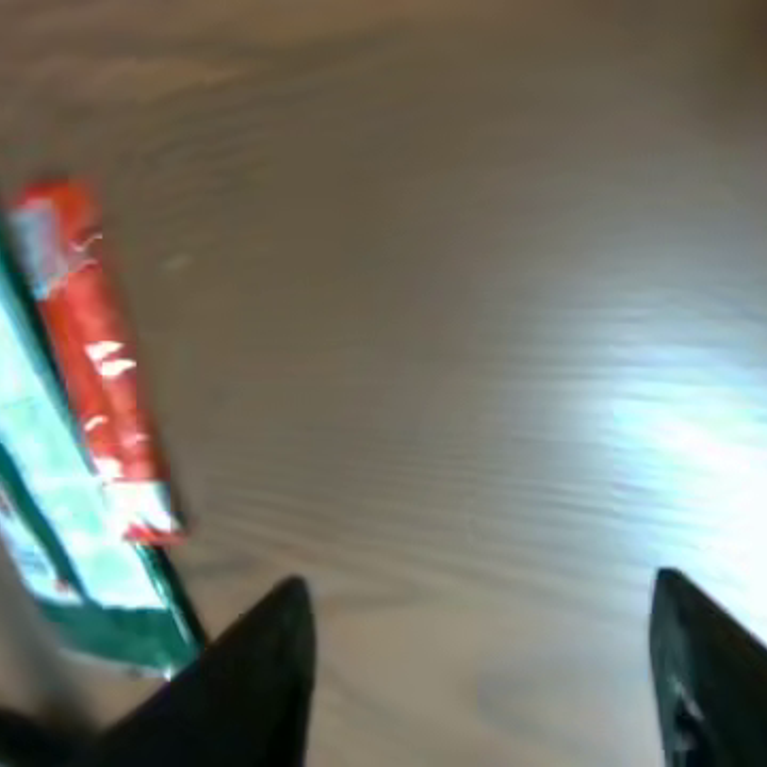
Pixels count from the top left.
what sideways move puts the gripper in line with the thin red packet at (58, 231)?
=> Something like 16.2 centimetres to the left.
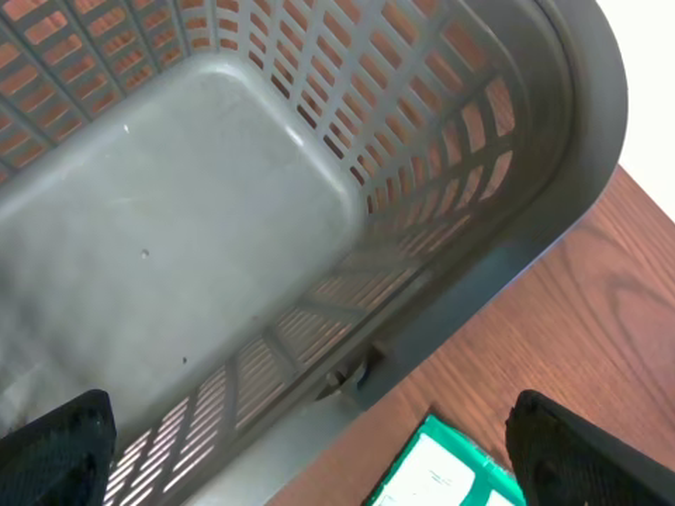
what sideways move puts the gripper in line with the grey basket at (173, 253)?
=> Something like 11.9 centimetres to the left.
